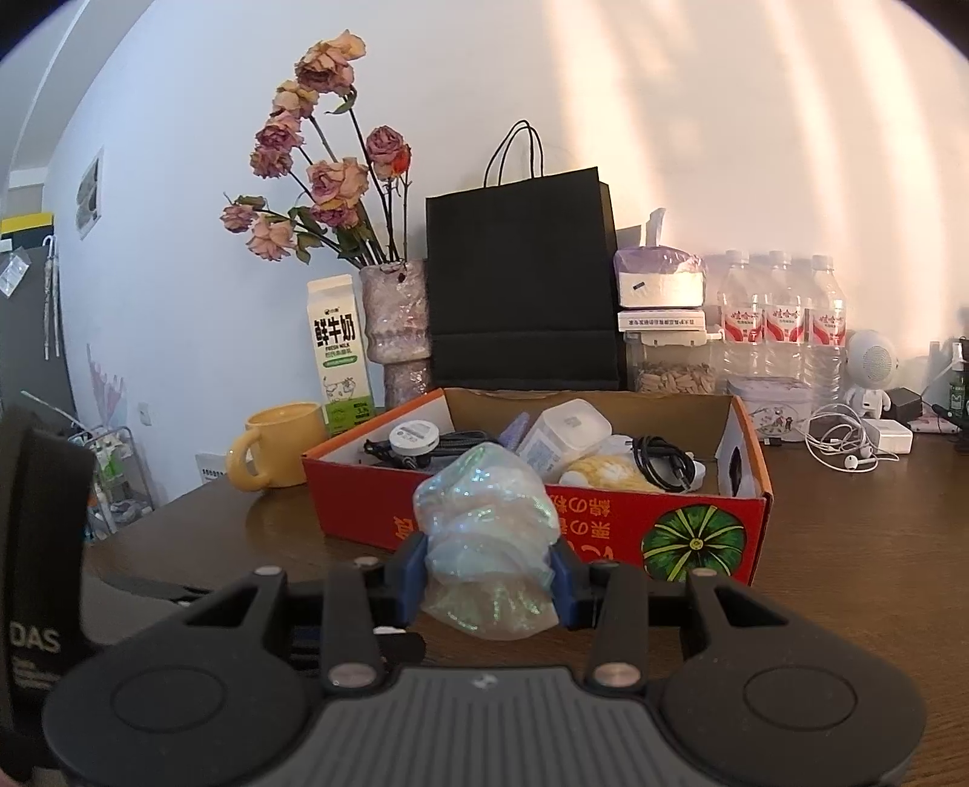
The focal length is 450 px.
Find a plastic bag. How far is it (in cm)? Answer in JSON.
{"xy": [486, 512], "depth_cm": 12.9}
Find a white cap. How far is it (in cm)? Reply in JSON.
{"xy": [412, 438], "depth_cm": 35.9}
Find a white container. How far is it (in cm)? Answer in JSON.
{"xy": [570, 430], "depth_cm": 31.8}
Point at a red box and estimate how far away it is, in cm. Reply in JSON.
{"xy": [664, 534], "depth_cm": 22.9}
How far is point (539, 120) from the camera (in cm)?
55.4
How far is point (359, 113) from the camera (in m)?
0.653
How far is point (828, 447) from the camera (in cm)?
38.8
